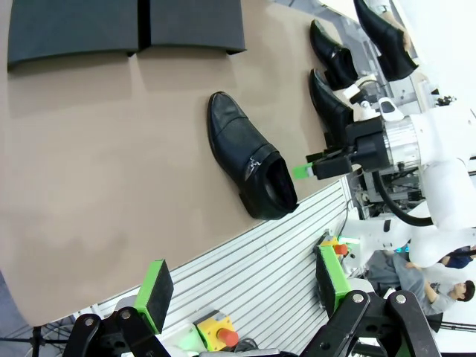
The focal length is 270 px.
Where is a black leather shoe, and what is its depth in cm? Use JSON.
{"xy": [250, 160], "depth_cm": 48.6}
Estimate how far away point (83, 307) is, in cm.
33.4
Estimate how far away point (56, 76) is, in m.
0.34
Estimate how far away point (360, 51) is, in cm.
327.6
